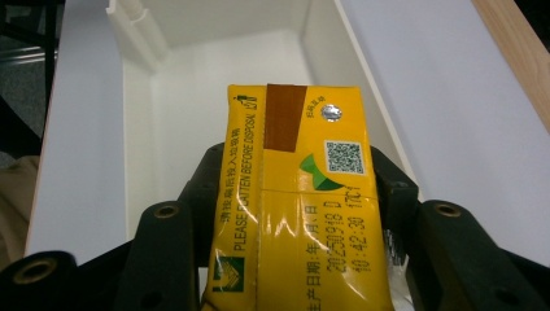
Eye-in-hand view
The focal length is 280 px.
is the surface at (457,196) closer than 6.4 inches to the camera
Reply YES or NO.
NO

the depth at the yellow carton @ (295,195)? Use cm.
Approx. 7.4 centimetres

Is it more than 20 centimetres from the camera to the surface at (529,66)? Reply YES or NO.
YES

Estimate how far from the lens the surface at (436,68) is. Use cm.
Approx. 30.9 centimetres

